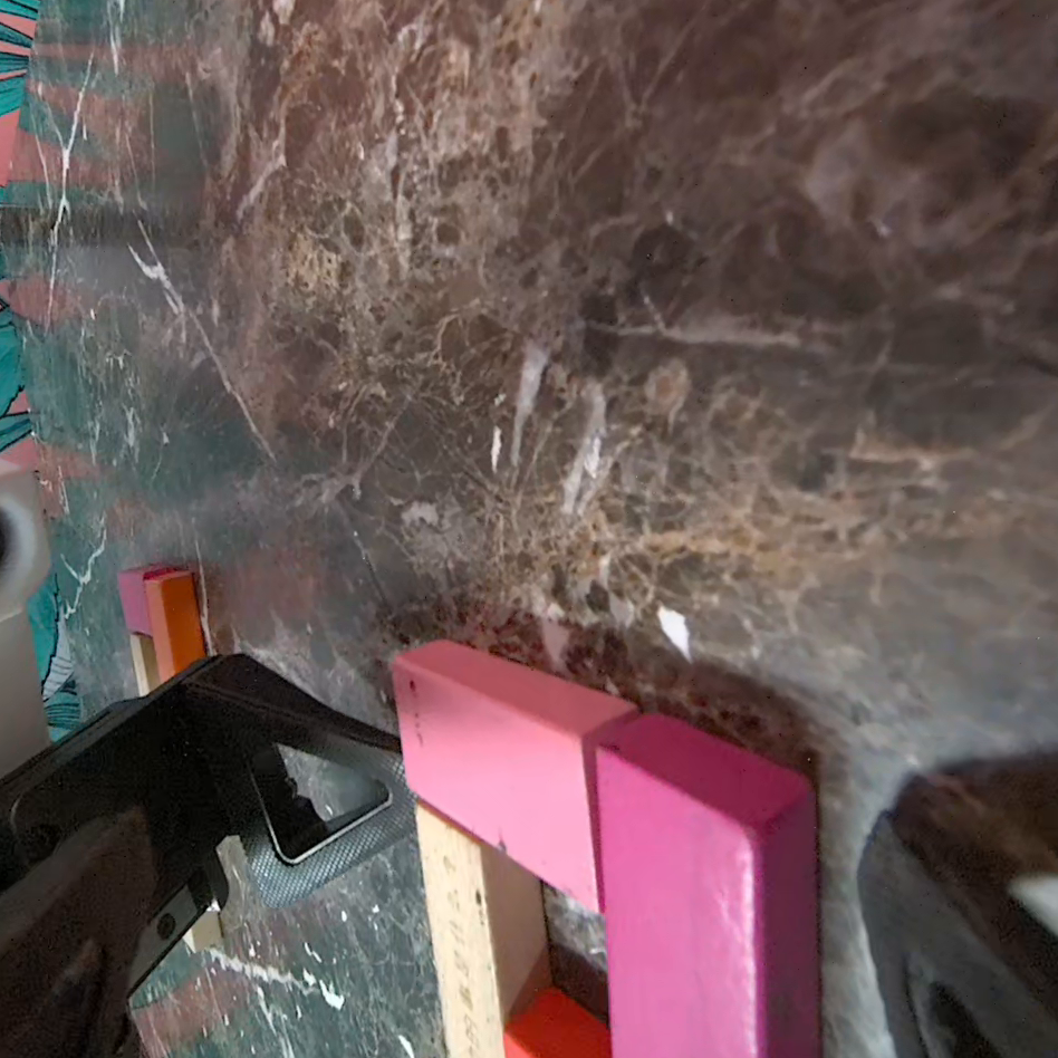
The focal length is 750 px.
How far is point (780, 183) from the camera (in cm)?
9.7
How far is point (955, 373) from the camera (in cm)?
8.4
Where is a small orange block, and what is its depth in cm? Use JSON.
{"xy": [162, 609], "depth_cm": 33.2}
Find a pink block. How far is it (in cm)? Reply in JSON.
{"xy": [712, 861], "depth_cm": 10.1}
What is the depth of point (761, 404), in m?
0.10
